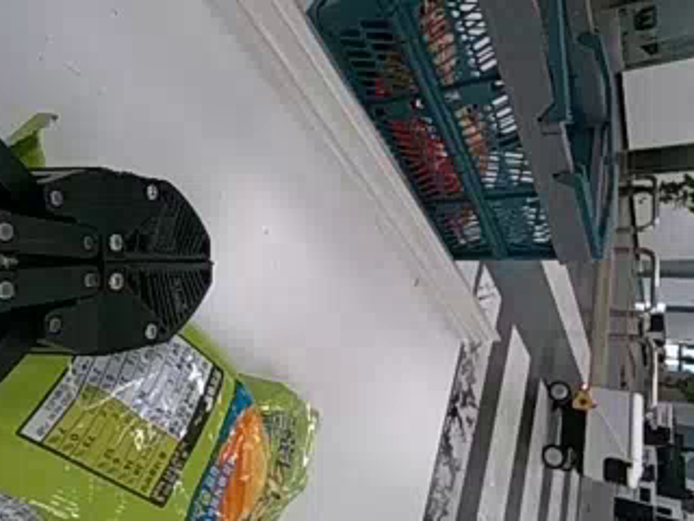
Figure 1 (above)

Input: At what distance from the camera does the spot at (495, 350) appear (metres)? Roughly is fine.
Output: 2.97
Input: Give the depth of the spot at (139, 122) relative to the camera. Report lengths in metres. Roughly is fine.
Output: 0.24
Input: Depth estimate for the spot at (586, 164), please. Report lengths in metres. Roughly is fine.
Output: 0.50
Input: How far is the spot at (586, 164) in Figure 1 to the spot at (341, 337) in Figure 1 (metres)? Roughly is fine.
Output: 0.33
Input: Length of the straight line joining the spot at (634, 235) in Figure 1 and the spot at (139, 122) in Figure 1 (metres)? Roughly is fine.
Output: 8.72
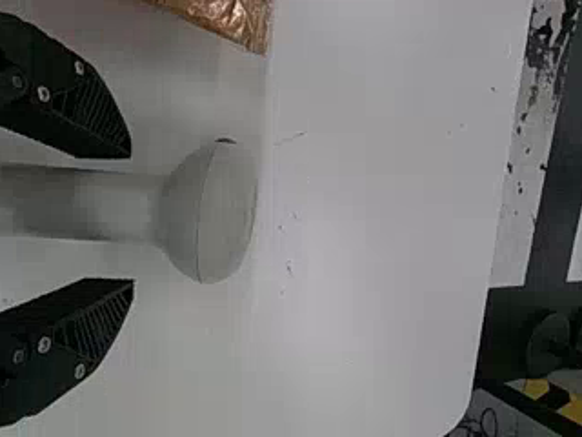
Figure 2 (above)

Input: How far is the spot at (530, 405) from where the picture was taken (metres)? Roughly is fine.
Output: 1.15
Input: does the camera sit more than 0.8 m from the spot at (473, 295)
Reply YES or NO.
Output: NO.
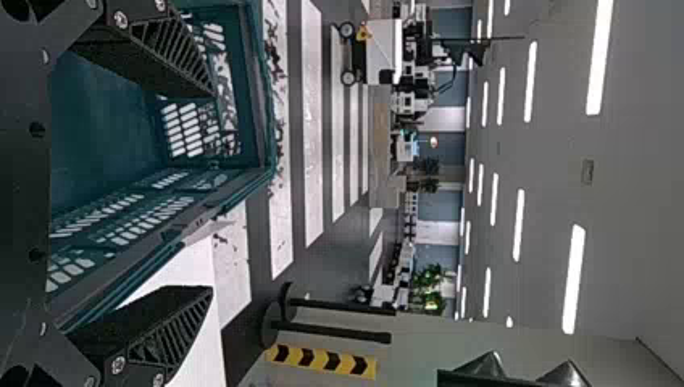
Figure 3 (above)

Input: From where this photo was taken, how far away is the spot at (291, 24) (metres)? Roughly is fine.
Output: 2.73
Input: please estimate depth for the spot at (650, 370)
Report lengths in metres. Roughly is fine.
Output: 2.28
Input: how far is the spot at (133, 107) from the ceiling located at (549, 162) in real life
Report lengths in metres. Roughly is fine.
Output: 5.24
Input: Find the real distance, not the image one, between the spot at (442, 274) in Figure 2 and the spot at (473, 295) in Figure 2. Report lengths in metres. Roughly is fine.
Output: 0.05
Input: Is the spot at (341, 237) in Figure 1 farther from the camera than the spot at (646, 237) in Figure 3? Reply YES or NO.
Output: NO.
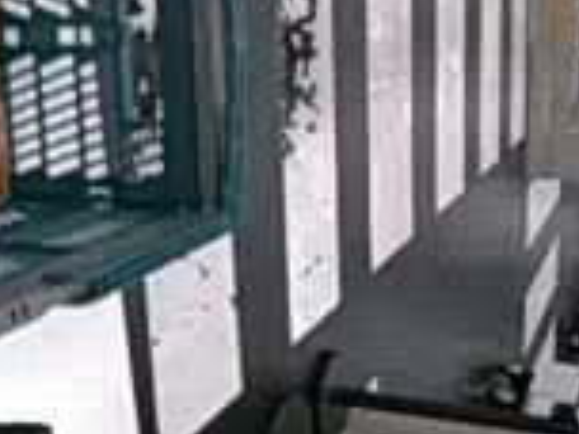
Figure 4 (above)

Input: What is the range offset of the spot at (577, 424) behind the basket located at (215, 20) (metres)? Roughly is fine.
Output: 2.25
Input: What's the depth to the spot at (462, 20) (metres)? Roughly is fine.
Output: 4.28
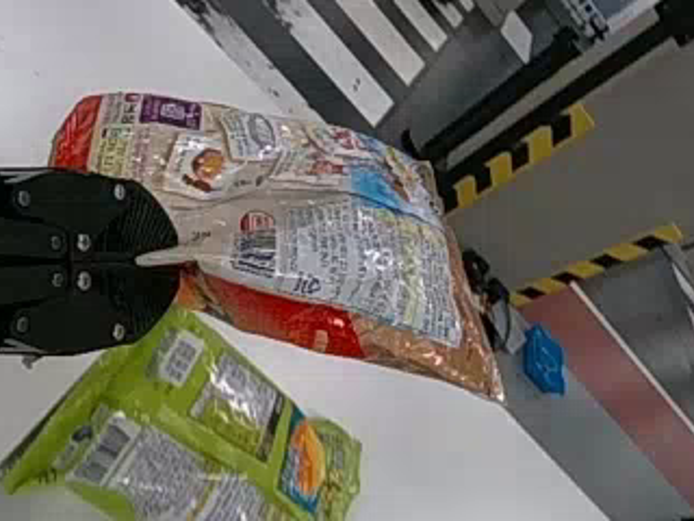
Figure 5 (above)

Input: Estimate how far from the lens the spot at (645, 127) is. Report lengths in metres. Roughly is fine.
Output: 1.83
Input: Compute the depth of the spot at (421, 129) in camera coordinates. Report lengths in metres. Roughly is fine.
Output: 2.78
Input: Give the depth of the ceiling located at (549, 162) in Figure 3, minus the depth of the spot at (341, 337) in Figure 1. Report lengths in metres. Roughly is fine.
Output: 4.30
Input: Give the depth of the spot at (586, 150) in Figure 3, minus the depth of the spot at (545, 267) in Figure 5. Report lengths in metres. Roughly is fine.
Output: 1.30
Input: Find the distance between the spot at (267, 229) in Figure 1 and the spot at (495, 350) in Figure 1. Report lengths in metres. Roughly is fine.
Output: 2.90
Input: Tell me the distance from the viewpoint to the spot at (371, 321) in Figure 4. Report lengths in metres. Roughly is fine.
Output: 3.38
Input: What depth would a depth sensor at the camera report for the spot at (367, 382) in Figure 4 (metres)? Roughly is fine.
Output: 3.37
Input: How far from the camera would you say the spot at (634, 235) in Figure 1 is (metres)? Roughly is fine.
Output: 7.52
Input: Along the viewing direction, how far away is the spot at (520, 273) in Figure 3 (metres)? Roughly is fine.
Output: 5.79
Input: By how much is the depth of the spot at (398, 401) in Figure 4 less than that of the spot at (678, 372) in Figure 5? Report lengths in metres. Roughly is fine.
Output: 1.32
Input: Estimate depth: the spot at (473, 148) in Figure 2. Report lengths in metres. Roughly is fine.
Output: 0.34
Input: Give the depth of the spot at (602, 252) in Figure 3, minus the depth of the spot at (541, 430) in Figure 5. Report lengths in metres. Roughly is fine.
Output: 1.07
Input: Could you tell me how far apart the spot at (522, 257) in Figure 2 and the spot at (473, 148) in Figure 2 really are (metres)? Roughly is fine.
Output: 1.63
